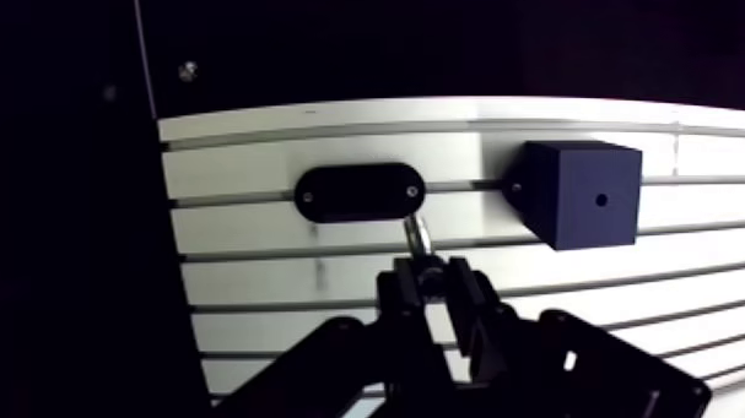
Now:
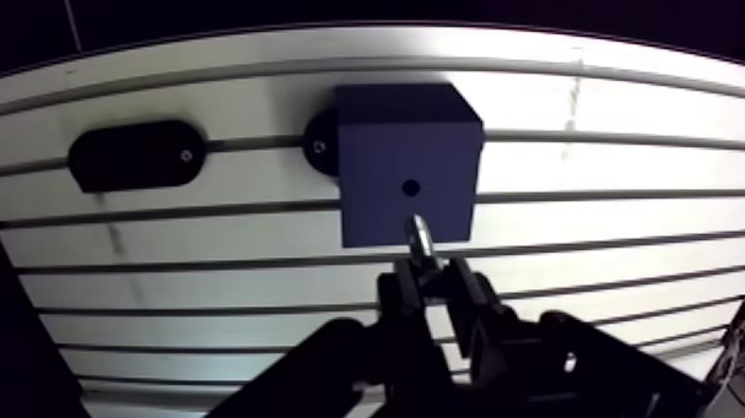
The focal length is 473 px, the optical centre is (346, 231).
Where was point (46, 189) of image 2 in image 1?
[255, 221]
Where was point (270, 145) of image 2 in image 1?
[475, 188]
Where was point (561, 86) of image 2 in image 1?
[666, 141]
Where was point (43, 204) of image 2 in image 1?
[248, 236]
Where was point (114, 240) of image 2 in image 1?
[319, 275]
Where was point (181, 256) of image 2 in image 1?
hidden
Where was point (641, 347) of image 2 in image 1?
[735, 375]
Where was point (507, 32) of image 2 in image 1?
[632, 102]
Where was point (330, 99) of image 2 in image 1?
[522, 151]
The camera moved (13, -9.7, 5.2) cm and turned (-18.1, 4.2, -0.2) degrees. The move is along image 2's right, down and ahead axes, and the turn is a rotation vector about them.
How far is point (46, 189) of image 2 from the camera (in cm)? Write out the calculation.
In image 1: (255, 221)
Lens distortion: too large to triangulate
Depth ≈ 31.2 cm
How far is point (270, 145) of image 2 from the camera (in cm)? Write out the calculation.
In image 1: (475, 188)
Lens distortion: small
With the camera's turn undone = (475, 188) rotated by (18.1, -4.2, 0.2) degrees = (448, 30)
Parallax in x = 448 - 270 = 178 px
Pixels from centre = 448 - 346 = 102 px
Depth = (focal length * move right - pixels from centre * move ahead) / parallax = (473 * 13 - 102 * 5.2) / 178 = (6149 - 530.4) / 178 = 5618.6 / 178 = 31.6 cm
